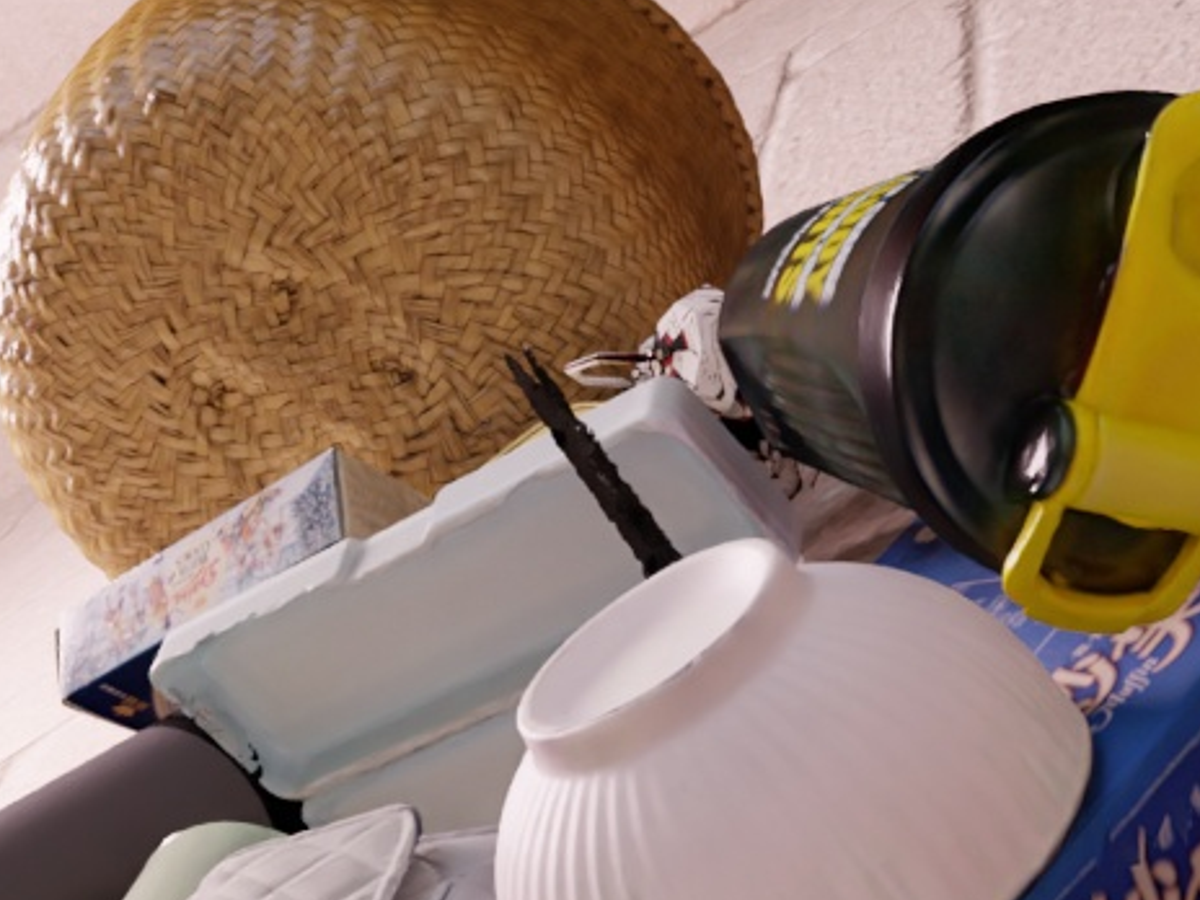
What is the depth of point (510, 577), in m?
0.657
